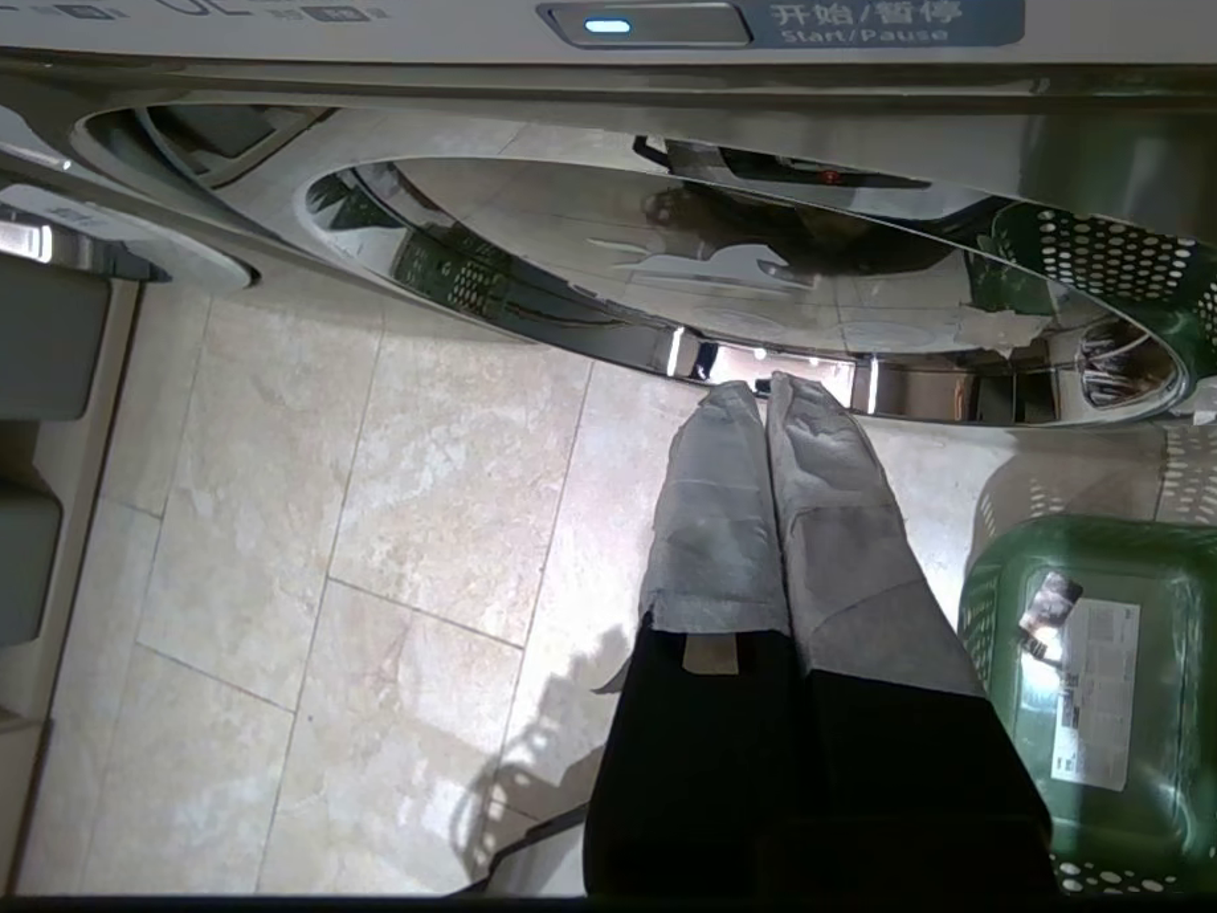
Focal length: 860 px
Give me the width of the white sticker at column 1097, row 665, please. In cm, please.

Approx. 7.3 centimeters

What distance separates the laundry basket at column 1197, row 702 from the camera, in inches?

Approx. 33.2 inches

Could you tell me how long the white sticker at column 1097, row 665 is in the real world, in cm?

Approx. 19.2 centimeters

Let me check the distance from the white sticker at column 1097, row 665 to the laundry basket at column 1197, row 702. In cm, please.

Approx. 9.6 centimeters

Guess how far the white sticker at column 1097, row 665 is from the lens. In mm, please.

Approx. 891 millimeters

